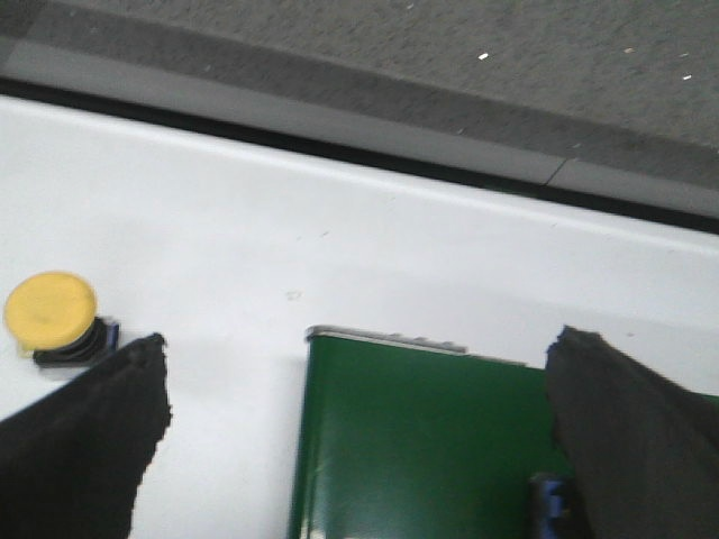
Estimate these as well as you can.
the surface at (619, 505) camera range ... 3.2 inches
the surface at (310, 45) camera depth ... 12.9 inches
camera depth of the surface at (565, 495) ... 9.2 inches
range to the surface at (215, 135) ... 15.8 inches
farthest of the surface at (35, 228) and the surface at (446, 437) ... The surface at (35, 228)
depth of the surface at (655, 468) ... 2.9 inches
